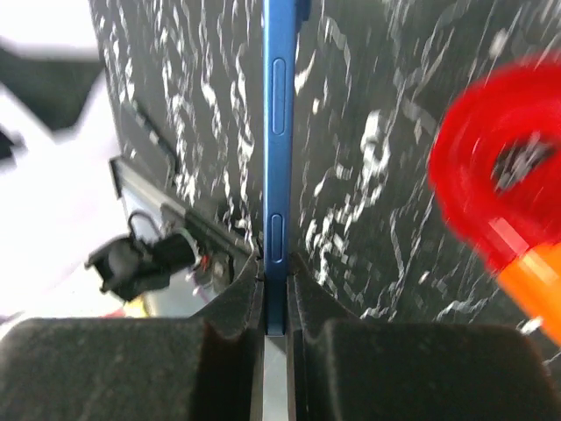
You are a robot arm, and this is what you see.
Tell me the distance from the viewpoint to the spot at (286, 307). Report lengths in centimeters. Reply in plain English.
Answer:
The distance from the camera to the spot at (286, 307) is 10.9 centimeters.
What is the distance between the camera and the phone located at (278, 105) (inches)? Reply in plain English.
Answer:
From the viewpoint of this photo, the phone located at (278, 105) is 3.3 inches away.
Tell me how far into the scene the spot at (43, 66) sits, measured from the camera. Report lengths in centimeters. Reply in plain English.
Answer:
In this image, the depth of the spot at (43, 66) is roughly 23.1 centimeters.
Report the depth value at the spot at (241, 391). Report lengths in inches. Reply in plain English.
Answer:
The z-distance from the camera to the spot at (241, 391) is 2.5 inches.
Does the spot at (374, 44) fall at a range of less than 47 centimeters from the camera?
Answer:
yes
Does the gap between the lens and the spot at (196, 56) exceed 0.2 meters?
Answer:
yes
